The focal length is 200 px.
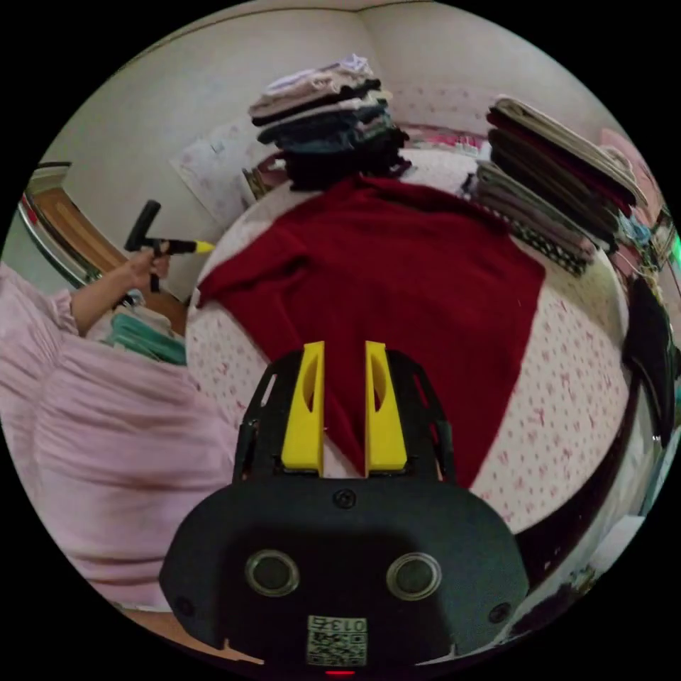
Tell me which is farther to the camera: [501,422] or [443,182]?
[443,182]

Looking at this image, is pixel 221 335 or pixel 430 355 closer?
pixel 430 355

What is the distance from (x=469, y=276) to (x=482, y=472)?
288mm

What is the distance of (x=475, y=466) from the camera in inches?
7.11

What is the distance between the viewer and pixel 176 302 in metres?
1.54

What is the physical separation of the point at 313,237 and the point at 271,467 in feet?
1.51

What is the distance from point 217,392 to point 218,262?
46.8cm

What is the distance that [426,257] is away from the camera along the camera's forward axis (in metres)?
0.31

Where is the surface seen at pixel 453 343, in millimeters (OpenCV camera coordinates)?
(154, -2, 248)

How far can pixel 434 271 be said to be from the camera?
29.8 centimetres

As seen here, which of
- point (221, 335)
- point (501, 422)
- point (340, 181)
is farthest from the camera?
point (340, 181)

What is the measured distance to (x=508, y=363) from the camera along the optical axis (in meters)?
0.21

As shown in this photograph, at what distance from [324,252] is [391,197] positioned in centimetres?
26.5

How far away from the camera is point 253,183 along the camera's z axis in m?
1.20

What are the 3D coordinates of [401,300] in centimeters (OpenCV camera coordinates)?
(9.4, -7.0, 29.7)

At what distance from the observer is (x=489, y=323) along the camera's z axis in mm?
241

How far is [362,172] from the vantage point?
43.1 cm

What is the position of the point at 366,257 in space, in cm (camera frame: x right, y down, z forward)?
(4.7, -16.6, 35.4)

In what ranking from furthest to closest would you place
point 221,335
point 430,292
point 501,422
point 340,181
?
point 340,181, point 221,335, point 430,292, point 501,422

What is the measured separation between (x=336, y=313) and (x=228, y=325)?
253mm

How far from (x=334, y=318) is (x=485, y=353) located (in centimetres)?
23.2

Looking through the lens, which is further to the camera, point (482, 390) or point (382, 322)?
point (382, 322)

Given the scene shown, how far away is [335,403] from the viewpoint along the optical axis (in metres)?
0.26
